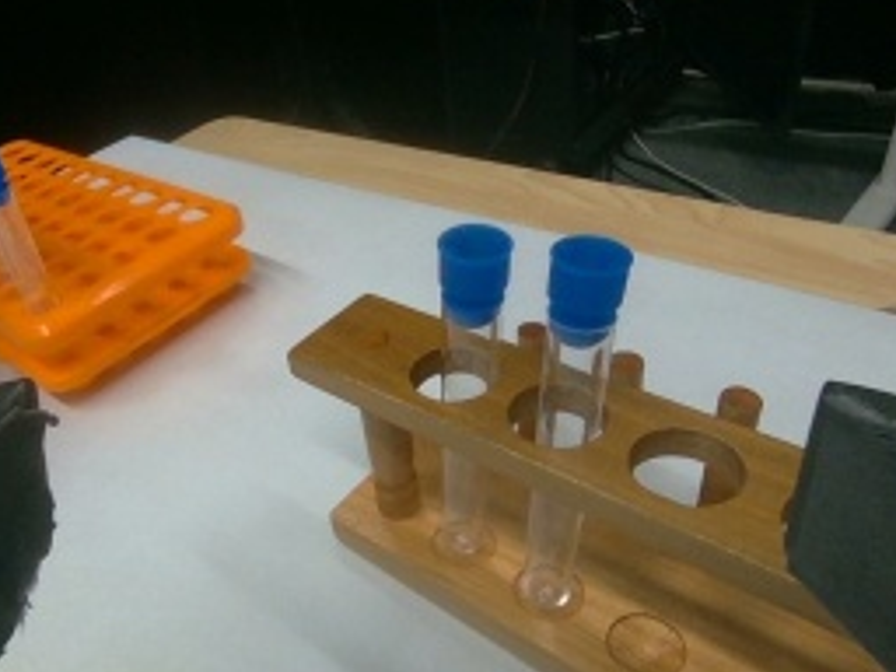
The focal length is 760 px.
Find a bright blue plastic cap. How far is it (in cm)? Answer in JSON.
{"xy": [477, 246], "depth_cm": 16.5}
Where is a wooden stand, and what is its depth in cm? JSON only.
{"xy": [701, 649], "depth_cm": 19.9}
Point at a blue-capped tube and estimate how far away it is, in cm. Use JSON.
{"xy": [589, 257], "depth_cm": 15.4}
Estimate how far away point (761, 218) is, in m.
0.412
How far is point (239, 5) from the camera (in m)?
1.546
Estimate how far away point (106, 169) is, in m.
0.448
